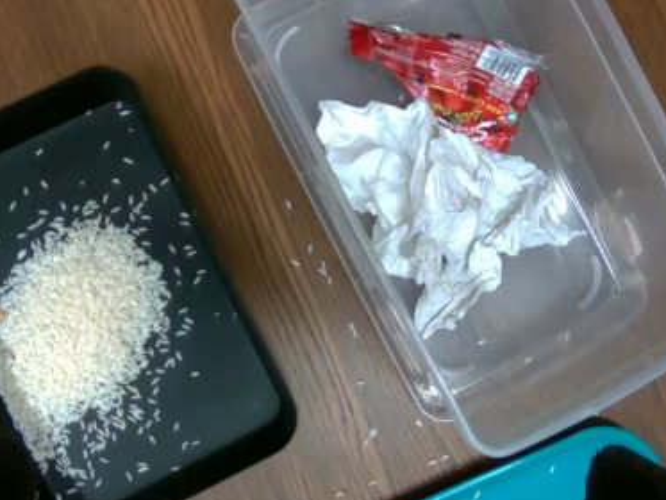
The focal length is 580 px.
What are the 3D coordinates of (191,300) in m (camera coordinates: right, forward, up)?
(-0.098, 0.398, -0.035)

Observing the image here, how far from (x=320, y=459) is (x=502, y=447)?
14.4 cm

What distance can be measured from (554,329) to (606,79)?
0.583ft

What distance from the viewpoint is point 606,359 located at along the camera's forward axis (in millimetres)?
395

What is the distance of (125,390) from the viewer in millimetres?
388

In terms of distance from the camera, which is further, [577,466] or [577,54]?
[577,466]

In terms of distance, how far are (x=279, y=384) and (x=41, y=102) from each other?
0.807ft

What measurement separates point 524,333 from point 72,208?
33.2 centimetres

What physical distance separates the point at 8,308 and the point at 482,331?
1.084ft

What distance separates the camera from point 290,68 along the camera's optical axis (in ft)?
1.36

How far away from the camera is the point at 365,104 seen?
1.375 feet

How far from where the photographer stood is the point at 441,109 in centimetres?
39.9

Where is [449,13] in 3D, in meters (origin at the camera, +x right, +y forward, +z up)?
(0.085, 0.432, 0.173)

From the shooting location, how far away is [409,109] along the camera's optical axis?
0.39 metres

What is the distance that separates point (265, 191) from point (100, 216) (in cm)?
11.4

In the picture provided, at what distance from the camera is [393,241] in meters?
0.38

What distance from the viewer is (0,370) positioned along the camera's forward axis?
378 mm

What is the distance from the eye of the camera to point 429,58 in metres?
0.39

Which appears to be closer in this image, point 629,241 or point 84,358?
point 84,358

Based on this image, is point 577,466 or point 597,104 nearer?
point 597,104

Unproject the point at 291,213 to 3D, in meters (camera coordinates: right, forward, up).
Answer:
(-0.029, 0.412, 0.026)
